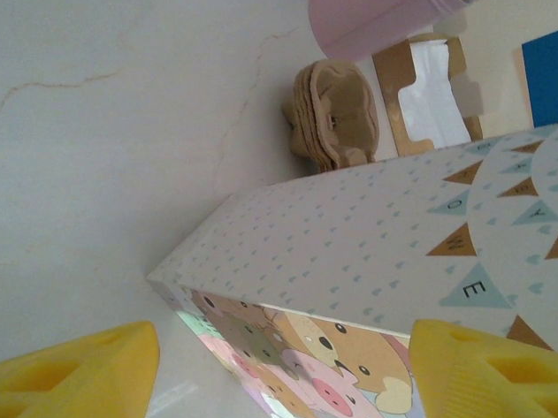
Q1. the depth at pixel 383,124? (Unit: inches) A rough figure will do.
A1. It's about 20 inches away.

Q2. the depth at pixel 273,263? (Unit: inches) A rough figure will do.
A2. It's about 7 inches away.

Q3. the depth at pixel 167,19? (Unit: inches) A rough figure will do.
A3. It's about 12 inches away.

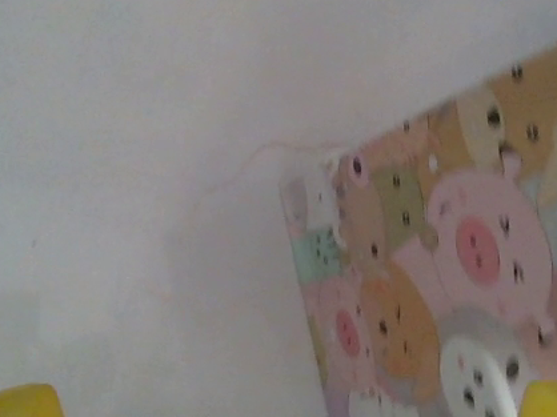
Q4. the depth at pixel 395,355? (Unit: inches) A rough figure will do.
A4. It's about 10 inches away.

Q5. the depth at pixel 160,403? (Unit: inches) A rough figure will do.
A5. It's about 11 inches away.

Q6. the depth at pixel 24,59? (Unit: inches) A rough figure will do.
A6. It's about 11 inches away.

